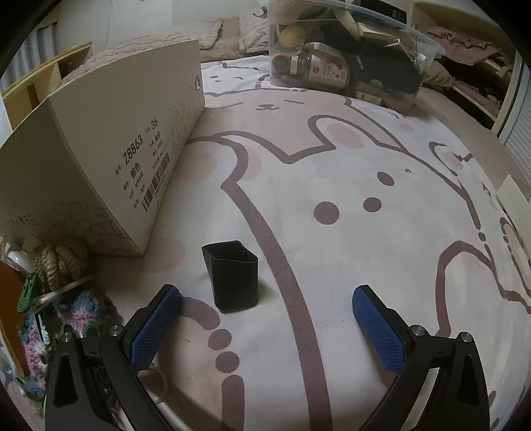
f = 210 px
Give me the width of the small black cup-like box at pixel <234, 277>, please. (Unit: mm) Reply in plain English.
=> The small black cup-like box at pixel <234, 277> is roughly 24 mm across.
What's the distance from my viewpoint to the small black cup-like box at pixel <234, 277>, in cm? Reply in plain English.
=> The distance from the camera to the small black cup-like box at pixel <234, 277> is 9.7 cm.
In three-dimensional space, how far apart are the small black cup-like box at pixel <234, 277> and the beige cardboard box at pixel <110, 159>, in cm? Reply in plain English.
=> Taking depth into account, the small black cup-like box at pixel <234, 277> and the beige cardboard box at pixel <110, 159> are 9.2 cm apart.
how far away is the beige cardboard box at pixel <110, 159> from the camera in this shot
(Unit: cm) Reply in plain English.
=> From the viewpoint of this photo, the beige cardboard box at pixel <110, 159> is 8.0 cm away.
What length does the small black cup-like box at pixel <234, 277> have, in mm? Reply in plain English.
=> Physically, the small black cup-like box at pixel <234, 277> is about 38 mm in length.
